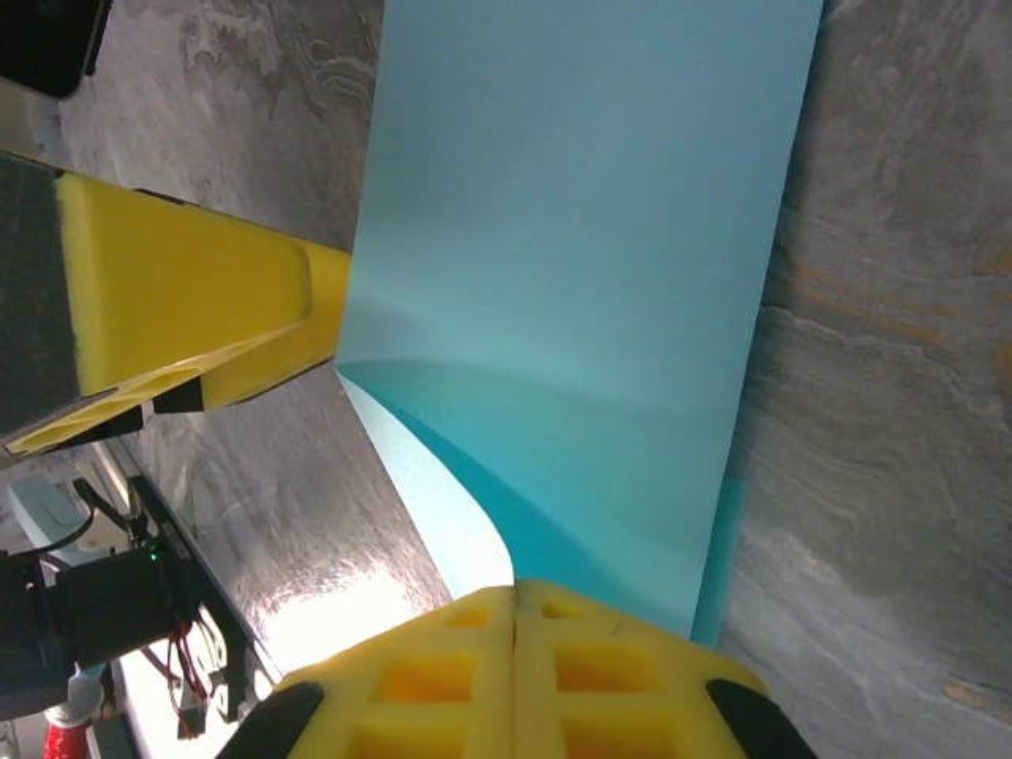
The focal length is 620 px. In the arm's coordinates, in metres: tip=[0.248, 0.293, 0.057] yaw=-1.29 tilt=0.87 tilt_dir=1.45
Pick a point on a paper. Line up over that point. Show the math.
Paper: at (585, 269)
Spot straight below the gripper: (650, 548)
Gap right in the image ≈ -0.015 m
Gap up in the image ≈ 0.052 m
Image right, in the arm's axes = (cos(yaw), sin(yaw)) = (cos(-1.29), sin(-1.29)) = (0.277, -0.961)
Image up, in the arm's axes = (-sin(yaw), cos(yaw)) = (0.961, 0.277)
Move = gap right × image right + gap up × image up = -0.015 × (0.277, -0.961) + 0.052 × (0.961, 0.277) = (0.046, 0.029) m
Goal = tip + move = (0.248, 0.293) + (0.046, 0.029) = (0.294, 0.322) m
Distance to move = √(0.046² + 0.029²) = 0.054 m
Lined up to begin with (within 0.02 m)? 0.054 ≥ 0.02, so no
